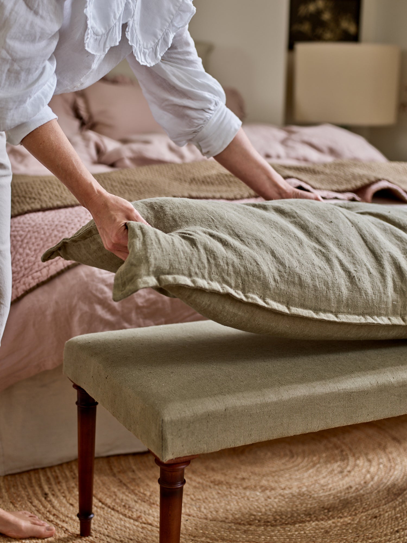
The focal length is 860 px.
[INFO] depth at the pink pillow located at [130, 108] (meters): 3.450
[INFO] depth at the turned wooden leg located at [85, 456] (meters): 1.735
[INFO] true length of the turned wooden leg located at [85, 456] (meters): 0.297
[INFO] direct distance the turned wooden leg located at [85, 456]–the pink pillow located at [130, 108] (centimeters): 199.8
